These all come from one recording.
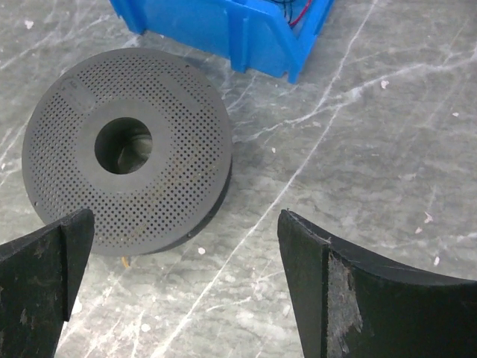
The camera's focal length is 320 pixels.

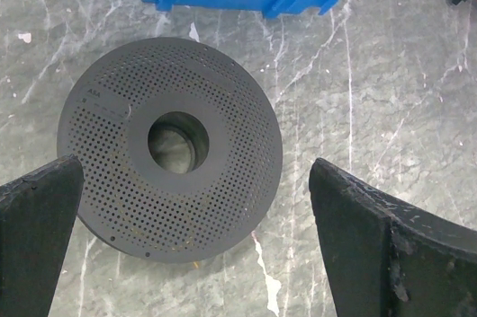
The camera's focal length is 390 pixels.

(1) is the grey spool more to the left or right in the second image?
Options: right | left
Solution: left
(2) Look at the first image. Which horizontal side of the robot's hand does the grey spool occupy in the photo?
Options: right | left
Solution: left
